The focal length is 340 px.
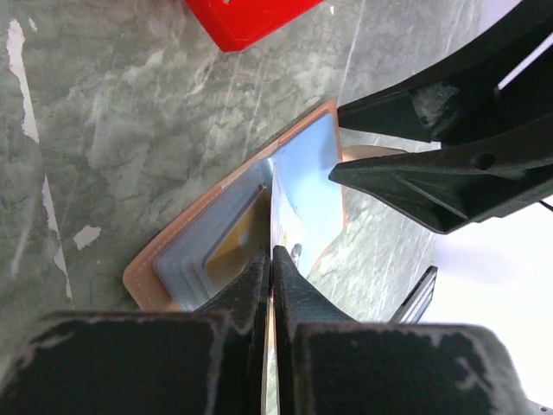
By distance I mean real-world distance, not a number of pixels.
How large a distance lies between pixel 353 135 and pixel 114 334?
244 millimetres

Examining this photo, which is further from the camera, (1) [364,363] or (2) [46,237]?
(2) [46,237]

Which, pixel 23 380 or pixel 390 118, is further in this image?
pixel 390 118

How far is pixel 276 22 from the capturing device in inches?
3.98

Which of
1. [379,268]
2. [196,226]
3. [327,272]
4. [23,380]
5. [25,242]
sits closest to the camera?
[23,380]

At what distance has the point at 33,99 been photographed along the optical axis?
0.093 m

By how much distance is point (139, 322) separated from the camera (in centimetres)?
3.3

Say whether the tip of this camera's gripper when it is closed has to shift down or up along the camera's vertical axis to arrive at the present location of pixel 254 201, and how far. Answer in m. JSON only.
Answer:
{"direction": "up", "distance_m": 0.023}

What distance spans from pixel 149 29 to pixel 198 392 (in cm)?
11.9

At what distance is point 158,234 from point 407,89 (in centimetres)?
15.8

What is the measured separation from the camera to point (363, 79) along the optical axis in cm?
24.5

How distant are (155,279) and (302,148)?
0.105m

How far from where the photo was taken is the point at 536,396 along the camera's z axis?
2.052 feet

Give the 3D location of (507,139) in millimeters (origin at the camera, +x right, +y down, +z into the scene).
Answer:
(102, -31, 147)

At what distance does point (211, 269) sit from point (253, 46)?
0.101 metres

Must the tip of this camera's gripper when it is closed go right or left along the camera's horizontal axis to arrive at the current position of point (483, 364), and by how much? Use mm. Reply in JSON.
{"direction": "right", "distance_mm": 18}

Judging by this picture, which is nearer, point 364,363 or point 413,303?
point 364,363

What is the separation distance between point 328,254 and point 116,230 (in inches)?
6.97

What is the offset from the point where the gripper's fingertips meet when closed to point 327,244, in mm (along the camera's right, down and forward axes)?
(36, 6, 97)

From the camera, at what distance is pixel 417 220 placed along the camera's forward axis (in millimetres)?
205

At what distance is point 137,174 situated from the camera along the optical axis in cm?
12.3

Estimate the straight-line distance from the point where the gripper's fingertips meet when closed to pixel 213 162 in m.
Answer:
0.049

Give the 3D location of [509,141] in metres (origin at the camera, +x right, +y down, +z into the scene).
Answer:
(0.103, -0.030, 0.147)

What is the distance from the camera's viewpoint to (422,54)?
0.335m

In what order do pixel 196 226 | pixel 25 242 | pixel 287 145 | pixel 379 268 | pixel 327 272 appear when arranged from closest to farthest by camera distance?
pixel 25 242
pixel 196 226
pixel 287 145
pixel 327 272
pixel 379 268

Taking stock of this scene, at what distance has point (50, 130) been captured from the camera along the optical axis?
0.322ft

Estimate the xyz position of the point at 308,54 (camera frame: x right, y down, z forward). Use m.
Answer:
(0.018, -0.086, 0.187)
